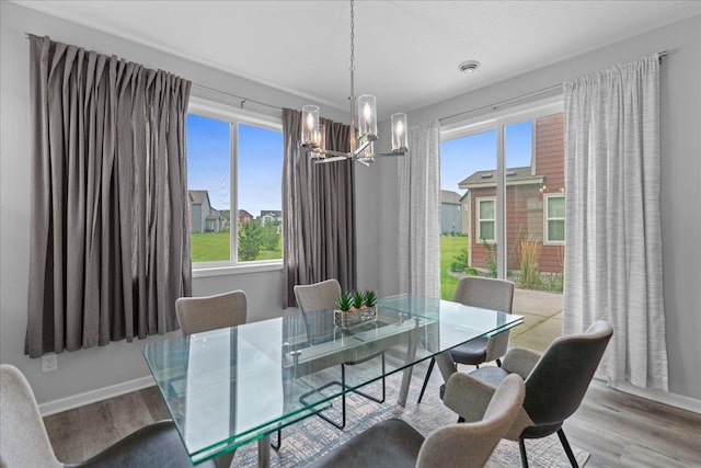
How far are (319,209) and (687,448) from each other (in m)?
3.22

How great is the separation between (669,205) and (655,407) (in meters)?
1.41

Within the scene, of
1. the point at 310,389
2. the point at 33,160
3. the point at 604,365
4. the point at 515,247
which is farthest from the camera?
the point at 515,247

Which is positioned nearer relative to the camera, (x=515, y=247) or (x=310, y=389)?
(x=310, y=389)

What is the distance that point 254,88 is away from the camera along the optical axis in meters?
3.38

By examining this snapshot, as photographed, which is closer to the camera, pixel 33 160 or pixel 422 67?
pixel 33 160

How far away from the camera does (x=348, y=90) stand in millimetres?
3631

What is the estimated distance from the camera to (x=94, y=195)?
2.39 metres

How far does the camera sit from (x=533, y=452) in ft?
6.26

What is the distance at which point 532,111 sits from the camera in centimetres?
324

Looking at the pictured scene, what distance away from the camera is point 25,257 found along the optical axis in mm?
2281

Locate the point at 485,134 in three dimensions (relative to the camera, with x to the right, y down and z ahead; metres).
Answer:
(1.44, -1.06, 3.66)

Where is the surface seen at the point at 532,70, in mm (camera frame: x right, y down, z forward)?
(1661, -1487, 3135)

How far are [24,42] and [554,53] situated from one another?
388cm

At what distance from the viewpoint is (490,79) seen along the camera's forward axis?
3334mm

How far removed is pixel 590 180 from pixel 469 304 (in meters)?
1.38

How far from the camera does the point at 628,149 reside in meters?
2.52

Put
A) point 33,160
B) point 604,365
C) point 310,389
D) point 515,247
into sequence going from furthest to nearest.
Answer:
point 515,247 → point 604,365 → point 33,160 → point 310,389

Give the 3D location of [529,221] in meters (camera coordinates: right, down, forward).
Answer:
(1.71, -0.11, 3.28)

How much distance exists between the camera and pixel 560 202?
307 cm

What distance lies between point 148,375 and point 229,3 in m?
2.80

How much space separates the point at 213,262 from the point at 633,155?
353 cm
